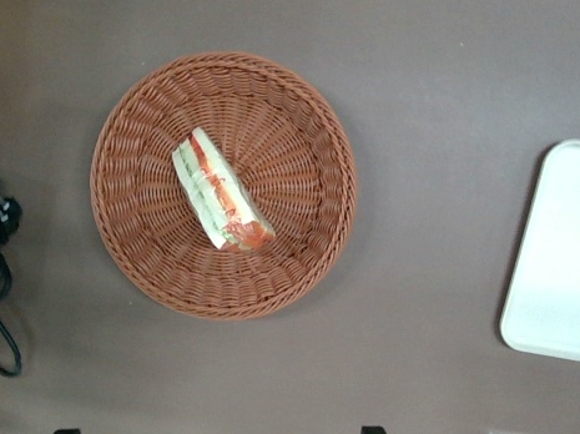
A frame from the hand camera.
Prompt: Farther one, the basket at x=137, y=248 or the sandwich at x=218, y=188?
Response: The basket.

Prompt: Looking at this photo, what's the depth of point x=238, y=409 (centimeters)?
Response: 62.5 cm.

Prompt: What depth does the camera see point x=497, y=162 at (centimeters)?
Response: 58.6 cm.

Prompt: Estimate the true distance between the sandwich at x=218, y=188 and point x=497, y=162. Report lengths in centimeters.
Response: 33.8 cm.

Prompt: Find the depth of point x=560, y=200. Report lengths in centimeters.
Response: 58.7 cm.

Prompt: Give me the depth of point x=424, y=101. Report lengths in centimeters.
Response: 57.8 cm.

